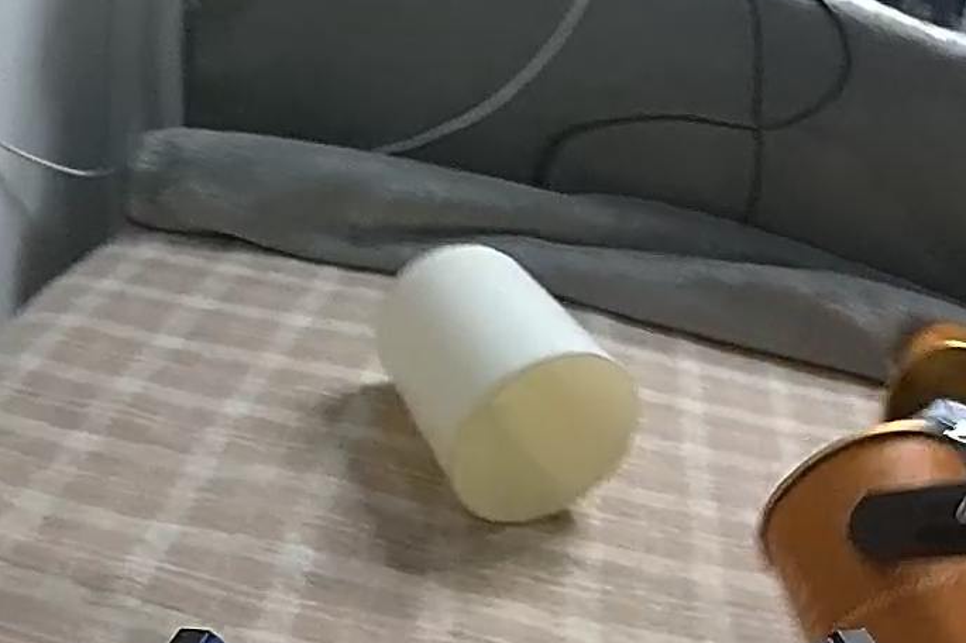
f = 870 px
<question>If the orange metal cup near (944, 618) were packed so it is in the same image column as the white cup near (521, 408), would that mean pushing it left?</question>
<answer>Yes</answer>
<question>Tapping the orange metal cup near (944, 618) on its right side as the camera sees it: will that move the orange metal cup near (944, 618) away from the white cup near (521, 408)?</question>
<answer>No</answer>
